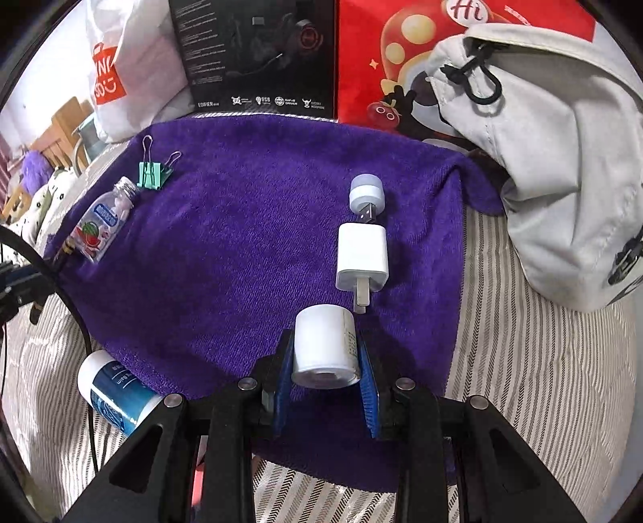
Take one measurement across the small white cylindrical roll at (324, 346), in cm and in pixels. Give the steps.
Physical span ≈ 2.7 cm
Edge pixels: (294, 346), (356, 346)
Span in pixels = 356 - 294 = 62 px
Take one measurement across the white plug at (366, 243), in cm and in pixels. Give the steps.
Physical span ≈ 2.5 cm
Edge pixels: (338, 243), (386, 243)
Span in pixels = 386 - 338 = 48 px
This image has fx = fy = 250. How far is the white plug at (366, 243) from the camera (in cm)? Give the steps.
Depth = focal length · physical span / span in pixels = 250 · 2.5 / 48 = 13.0 cm
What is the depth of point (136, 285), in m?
0.143
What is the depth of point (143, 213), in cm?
17.4
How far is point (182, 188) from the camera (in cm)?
18.4
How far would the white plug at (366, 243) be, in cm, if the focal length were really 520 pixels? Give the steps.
Depth = focal length · physical span / span in pixels = 520 · 2.5 / 48 = 27.1 cm
